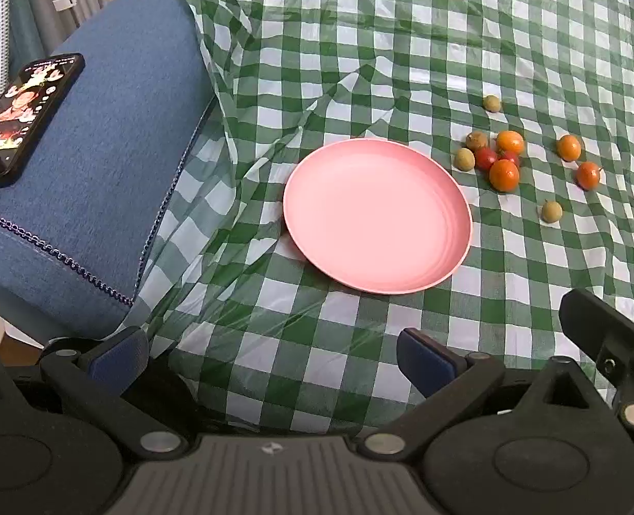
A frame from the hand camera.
Input: How far back from the lens is the green-checked cloth near x=414, y=23?
Output: I'd say 51.2 centimeters.
Input: Quick one: depth of the surface at x=510, y=90?
Output: About 51.6 centimeters.
Input: If you stretched a string from the phone near x=20, y=118 straight to the blue cushion near x=95, y=183, how long would it be?
Output: Straight line: 9.2 centimeters.
